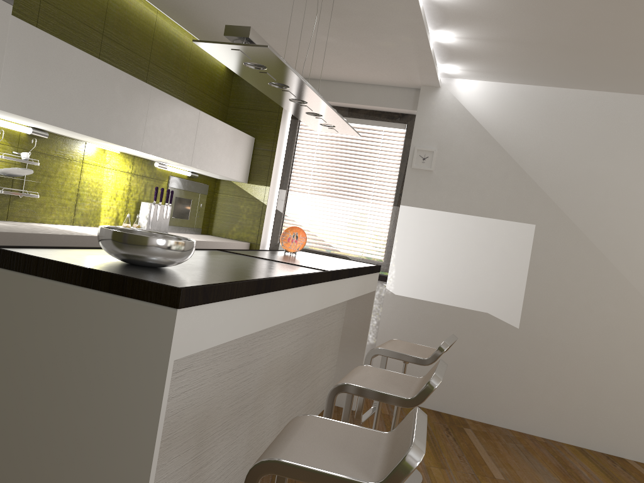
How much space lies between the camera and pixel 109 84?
3220 mm

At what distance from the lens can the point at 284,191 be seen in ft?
17.5

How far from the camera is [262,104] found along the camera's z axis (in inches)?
206

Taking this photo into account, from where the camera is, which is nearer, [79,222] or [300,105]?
[300,105]

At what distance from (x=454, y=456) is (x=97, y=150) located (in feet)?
10.2

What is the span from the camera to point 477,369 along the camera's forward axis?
14.9 feet

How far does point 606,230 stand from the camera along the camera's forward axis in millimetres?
4307

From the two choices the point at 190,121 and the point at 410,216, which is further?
the point at 410,216

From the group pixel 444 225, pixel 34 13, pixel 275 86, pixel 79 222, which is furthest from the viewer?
pixel 444 225

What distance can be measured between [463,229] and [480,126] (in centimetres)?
86

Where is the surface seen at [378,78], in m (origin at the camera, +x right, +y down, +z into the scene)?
(0.48, -1.38, 4.74)

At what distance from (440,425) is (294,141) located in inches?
111

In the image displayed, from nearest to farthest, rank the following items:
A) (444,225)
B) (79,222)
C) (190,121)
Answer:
(79,222) → (190,121) → (444,225)

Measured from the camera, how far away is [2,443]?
62.7 inches

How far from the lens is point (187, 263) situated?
2120 millimetres

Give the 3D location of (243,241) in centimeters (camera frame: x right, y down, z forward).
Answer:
(-74, 0, 521)

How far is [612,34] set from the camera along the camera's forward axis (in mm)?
3285

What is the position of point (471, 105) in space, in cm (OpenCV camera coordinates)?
(123, -112, 461)

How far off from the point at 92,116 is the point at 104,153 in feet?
2.21

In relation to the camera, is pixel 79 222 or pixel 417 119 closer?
pixel 79 222

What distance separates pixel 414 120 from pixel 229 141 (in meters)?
1.65

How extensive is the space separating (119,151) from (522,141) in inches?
122

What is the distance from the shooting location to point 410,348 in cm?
325
